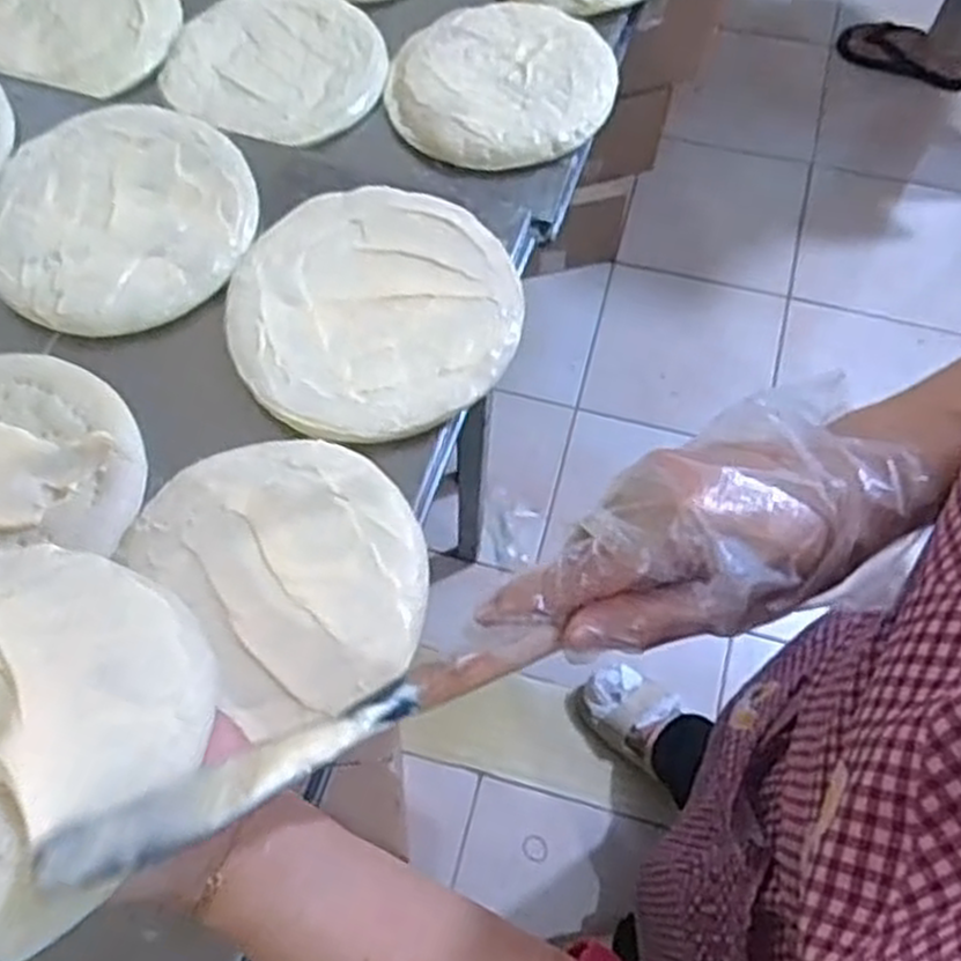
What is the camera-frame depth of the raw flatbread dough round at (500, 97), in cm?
81.7
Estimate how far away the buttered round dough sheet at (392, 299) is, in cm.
64.6
